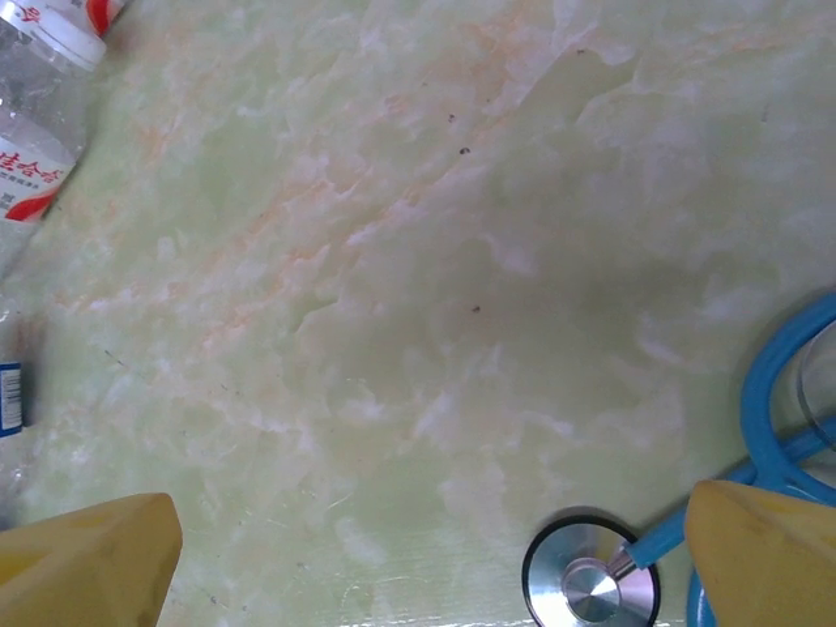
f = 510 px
With the white-capped bottle at <39, 105> as the goal, is the required motion of the stethoscope at <592, 591> to the left or to the right in the image?

left

Approaching the stethoscope at <592, 591>: gripper up or down in frame?

down

In the photo, compared with the stethoscope at <592, 591>, is the white-capped bottle at <39, 105> down or up?

up

The white-capped bottle at <39, 105> is the goal; which way does the stethoscope at <592, 591> move relative to the camera: farther or closer?

farther

